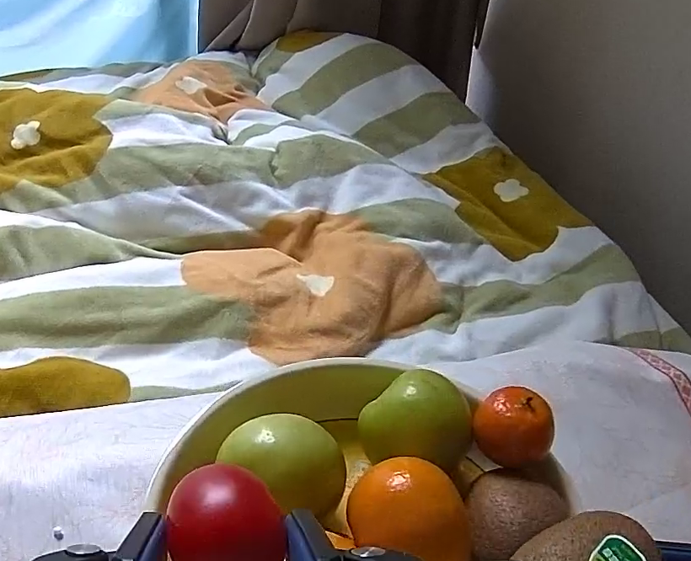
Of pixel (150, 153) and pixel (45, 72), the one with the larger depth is pixel (45, 72).
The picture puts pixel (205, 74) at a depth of 42.6 inches.
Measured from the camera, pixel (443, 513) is 9.0 inches away.
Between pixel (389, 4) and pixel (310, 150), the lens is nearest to pixel (310, 150).
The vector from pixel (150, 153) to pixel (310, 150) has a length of 8.4 inches.
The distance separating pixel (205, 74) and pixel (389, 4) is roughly 18.3 inches.
